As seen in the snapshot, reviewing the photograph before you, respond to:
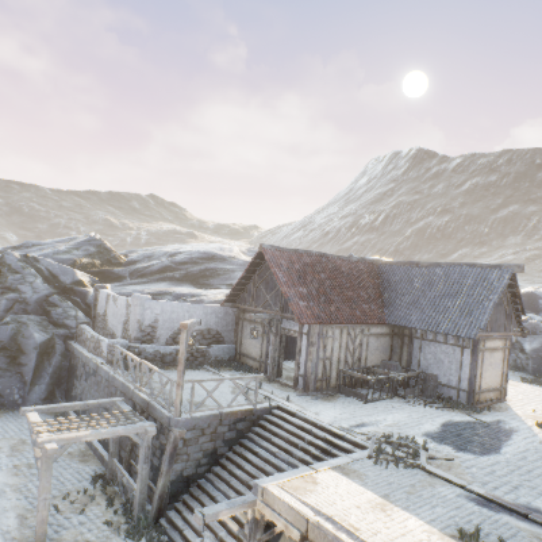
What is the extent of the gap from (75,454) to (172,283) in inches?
683

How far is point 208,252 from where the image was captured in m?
37.5

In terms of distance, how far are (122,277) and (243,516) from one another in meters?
27.2

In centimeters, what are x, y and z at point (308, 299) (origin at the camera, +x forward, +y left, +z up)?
(1822, -162, -127)

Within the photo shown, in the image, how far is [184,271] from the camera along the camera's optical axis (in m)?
35.1

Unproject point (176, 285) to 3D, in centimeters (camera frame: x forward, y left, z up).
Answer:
(3292, 712, -125)

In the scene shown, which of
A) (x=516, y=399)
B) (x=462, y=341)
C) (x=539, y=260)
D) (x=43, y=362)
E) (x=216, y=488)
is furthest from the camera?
(x=539, y=260)

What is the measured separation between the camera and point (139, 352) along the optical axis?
64.9 ft

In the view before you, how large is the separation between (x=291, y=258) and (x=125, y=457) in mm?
10516

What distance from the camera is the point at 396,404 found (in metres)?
17.1

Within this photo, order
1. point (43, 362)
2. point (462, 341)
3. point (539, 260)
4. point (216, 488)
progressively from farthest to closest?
1. point (539, 260)
2. point (43, 362)
3. point (462, 341)
4. point (216, 488)

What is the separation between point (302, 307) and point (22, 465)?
12.2 meters

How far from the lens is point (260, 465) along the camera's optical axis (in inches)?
530

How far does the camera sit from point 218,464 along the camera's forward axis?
569 inches

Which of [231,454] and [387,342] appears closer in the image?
[231,454]

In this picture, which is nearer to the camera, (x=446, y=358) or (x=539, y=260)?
(x=446, y=358)

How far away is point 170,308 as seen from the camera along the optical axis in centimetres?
2089

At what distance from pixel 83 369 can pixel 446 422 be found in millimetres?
17131

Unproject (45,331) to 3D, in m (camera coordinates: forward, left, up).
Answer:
(24.22, 12.51, -3.47)

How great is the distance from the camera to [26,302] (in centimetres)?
2491

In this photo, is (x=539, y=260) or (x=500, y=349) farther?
(x=539, y=260)

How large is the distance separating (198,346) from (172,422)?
304 inches

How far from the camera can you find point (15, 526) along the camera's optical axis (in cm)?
1264
